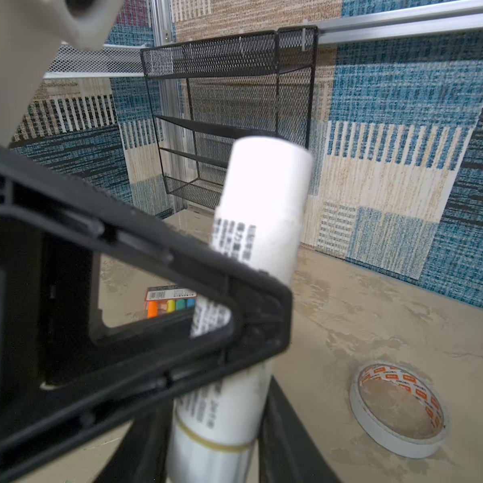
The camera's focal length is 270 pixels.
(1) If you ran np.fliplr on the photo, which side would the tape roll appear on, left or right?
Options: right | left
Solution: left
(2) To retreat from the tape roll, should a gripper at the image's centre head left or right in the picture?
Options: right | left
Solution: left
